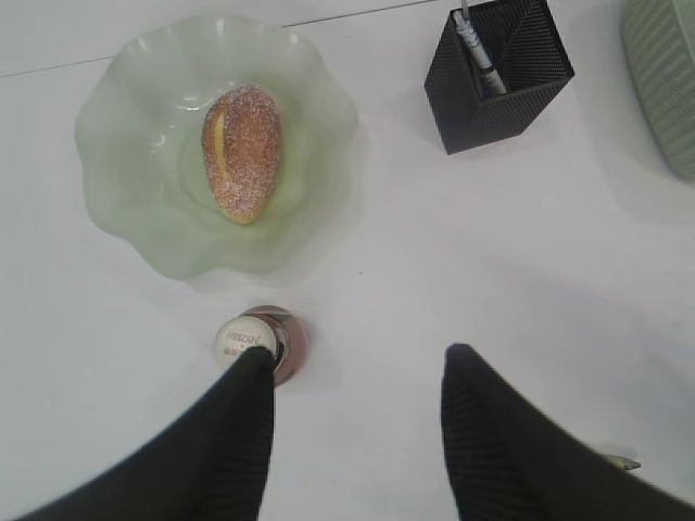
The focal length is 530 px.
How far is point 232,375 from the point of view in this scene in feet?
0.334

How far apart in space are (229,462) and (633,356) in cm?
45.3

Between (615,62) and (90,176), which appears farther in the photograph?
(615,62)

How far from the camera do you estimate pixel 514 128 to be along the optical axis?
46.2cm

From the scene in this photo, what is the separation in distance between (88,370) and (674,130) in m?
0.523

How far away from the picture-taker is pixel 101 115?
427mm

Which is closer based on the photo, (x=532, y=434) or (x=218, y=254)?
(x=532, y=434)

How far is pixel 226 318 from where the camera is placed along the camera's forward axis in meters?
0.449

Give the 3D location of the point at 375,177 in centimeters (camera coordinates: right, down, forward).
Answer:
(2.4, -5.9, 47.7)

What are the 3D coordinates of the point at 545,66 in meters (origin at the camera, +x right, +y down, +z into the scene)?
(0.151, -0.135, 0.411)

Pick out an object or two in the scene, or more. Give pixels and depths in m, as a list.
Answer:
- coffee cap [245, 335]: 0.282 m

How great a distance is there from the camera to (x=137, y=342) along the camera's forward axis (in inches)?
17.48

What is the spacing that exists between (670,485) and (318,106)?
1.384ft

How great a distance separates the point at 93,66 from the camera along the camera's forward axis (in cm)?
49.0

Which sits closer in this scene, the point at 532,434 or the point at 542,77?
the point at 532,434

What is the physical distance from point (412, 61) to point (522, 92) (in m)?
0.149

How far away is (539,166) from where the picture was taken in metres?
0.482

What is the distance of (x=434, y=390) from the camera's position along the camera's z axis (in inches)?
17.39
